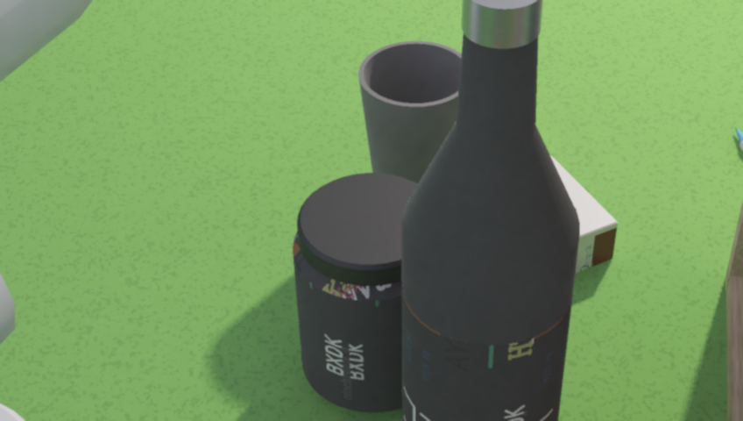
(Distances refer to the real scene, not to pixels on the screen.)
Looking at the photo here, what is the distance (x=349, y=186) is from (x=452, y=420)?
0.156 metres

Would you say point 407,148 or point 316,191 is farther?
point 407,148

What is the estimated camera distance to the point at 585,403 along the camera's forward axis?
27.94 inches

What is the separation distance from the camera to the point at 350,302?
0.646 m

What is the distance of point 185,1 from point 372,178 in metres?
0.413

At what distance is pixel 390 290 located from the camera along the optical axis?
2.114 ft

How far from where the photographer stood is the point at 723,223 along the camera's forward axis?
82.0 centimetres

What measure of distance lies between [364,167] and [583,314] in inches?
7.61

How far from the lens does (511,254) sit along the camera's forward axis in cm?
51.3

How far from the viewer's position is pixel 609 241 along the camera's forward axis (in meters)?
0.784

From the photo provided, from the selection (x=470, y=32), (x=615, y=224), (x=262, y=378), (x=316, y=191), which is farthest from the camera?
(x=615, y=224)

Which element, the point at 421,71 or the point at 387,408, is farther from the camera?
the point at 421,71

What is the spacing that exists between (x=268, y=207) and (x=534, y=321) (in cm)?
33.7

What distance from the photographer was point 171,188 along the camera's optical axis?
85.8 centimetres

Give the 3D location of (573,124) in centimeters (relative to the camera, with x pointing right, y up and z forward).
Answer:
(14.3, 6.1, 90.3)

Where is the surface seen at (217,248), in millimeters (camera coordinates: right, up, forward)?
(-98, -24, 812)

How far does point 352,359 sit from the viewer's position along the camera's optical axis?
67.4cm

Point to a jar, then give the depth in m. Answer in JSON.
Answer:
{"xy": [352, 289], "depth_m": 0.645}
